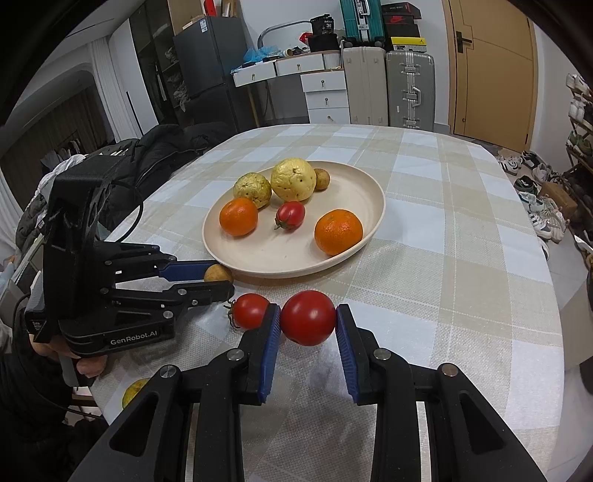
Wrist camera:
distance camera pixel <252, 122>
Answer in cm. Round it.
242 centimetres.
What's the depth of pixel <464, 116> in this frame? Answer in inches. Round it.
67 inches.
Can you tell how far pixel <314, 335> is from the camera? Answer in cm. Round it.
11 centimetres.
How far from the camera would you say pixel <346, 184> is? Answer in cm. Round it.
28 centimetres.
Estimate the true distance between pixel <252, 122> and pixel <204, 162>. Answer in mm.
2469 millimetres.
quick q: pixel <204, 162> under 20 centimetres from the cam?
No.
